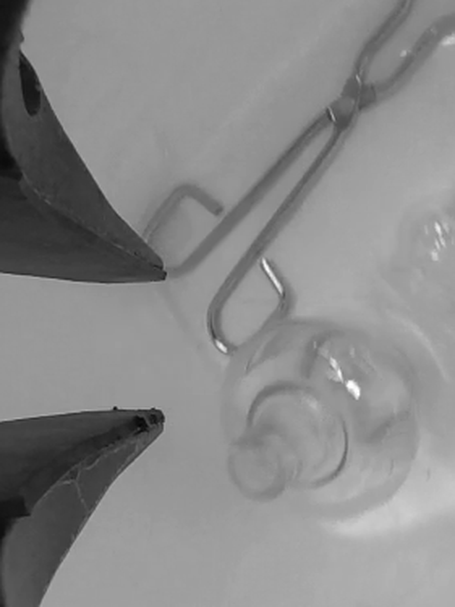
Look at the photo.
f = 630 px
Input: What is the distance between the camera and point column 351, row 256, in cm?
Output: 26.3
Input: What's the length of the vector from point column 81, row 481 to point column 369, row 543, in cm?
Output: 23.5
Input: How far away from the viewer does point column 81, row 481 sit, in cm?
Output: 9.3
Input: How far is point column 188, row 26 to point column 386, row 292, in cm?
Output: 13.9
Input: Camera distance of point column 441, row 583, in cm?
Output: 27.8
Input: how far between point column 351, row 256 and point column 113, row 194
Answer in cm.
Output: 12.6
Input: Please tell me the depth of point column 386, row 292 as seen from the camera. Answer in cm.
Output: 25.9
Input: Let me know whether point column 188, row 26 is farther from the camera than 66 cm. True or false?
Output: false
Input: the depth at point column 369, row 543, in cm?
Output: 29.2
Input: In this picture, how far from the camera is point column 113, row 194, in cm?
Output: 31.8
